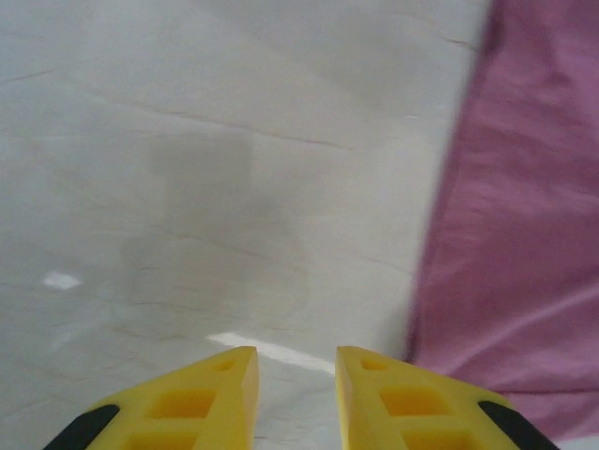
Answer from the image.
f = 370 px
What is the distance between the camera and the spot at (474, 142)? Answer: 133 millimetres
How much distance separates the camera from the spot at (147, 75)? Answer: 105 millimetres
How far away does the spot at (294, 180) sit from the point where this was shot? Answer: 120 millimetres
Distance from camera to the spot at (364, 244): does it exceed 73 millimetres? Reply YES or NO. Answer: YES
